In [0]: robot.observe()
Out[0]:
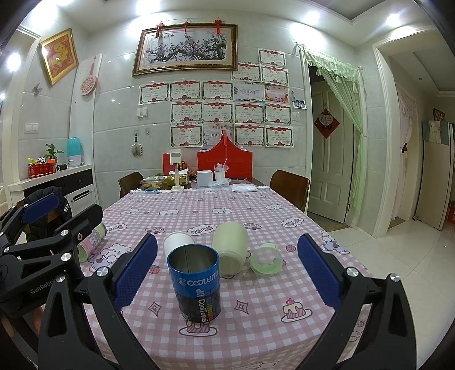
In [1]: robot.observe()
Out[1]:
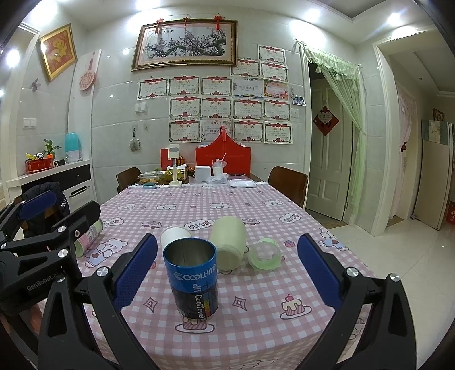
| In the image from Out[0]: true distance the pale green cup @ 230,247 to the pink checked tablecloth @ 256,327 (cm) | 15.6 |
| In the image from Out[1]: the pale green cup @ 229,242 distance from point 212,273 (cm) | 12.0 |
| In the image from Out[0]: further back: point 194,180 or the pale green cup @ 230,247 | point 194,180 |
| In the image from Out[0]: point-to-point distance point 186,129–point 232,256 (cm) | 129.5 |
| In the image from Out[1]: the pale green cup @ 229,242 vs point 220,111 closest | pale green cup @ 229,242 |
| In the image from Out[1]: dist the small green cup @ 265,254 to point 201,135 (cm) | 124.4 |
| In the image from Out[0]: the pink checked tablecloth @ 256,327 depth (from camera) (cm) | 19.3 |
